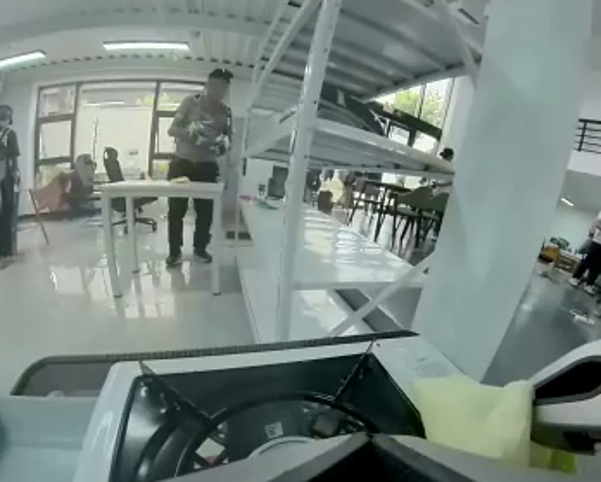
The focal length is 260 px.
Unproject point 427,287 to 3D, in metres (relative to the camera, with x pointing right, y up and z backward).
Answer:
(0.389, -0.134, -0.729)

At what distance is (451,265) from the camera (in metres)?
0.658

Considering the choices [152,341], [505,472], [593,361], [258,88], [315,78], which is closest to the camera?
[505,472]

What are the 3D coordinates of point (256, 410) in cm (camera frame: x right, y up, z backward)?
(-3.6, -11.6, -16.1)

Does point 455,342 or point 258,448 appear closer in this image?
point 258,448

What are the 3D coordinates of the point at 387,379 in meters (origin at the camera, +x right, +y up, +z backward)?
(0.074, -0.121, -0.198)

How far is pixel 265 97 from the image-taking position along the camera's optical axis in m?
1.893

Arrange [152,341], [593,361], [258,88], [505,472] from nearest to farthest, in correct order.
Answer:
[505,472] → [593,361] → [152,341] → [258,88]

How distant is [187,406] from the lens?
0.148 meters

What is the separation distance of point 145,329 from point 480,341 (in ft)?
5.642

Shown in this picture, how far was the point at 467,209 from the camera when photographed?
62.8cm

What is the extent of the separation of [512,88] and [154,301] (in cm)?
216.2

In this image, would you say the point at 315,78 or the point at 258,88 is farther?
the point at 258,88

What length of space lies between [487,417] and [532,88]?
76.1cm

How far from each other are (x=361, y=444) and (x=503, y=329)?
84.2 cm

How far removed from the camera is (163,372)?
0.193 m

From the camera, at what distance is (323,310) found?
1534mm

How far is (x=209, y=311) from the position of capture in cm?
169.0

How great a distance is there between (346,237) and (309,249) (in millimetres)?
360

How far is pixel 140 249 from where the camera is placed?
9.063 feet

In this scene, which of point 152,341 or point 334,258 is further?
point 152,341

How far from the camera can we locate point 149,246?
113.76 inches

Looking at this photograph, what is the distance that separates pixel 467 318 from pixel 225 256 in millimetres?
2467
